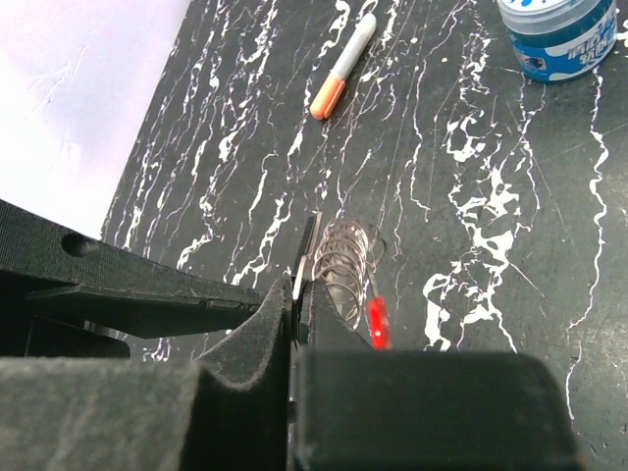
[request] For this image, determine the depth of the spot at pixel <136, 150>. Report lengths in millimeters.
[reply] roughly 699 millimeters
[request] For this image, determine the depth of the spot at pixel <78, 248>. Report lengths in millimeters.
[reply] roughly 132 millimeters
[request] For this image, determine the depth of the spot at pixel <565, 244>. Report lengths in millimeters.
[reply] roughly 264 millimeters
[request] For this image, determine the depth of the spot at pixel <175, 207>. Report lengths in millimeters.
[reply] roughly 564 millimeters
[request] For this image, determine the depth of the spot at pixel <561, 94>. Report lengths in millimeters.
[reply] roughly 301 millimeters
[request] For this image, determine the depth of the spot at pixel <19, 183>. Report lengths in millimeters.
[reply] roughly 621 millimeters
